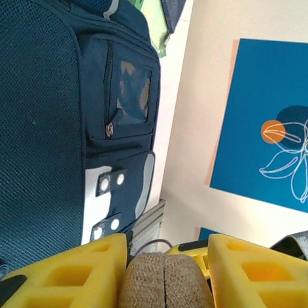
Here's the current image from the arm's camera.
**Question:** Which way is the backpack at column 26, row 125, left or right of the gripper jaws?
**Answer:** left

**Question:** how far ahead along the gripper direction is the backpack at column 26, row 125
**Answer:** 10.0 centimetres

